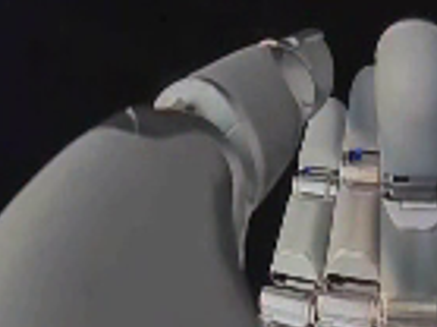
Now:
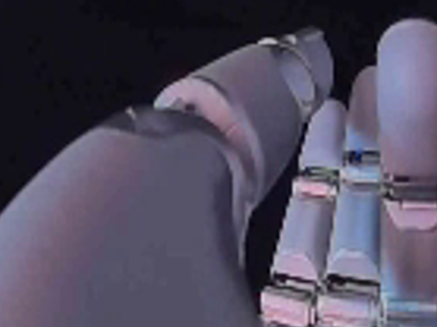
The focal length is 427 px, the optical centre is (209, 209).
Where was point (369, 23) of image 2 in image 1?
[371, 24]
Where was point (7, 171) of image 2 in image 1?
[11, 169]
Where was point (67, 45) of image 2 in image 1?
[71, 43]
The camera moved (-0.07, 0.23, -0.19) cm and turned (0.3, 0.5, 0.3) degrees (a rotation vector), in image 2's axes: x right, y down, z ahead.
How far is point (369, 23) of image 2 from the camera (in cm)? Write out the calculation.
In image 1: (371, 24)
Lens distortion: too large to triangulate
Depth ≈ 61.0 cm
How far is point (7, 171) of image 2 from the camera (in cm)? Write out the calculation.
In image 1: (11, 169)
Lens distortion: too large to triangulate
Depth ≈ 71.8 cm
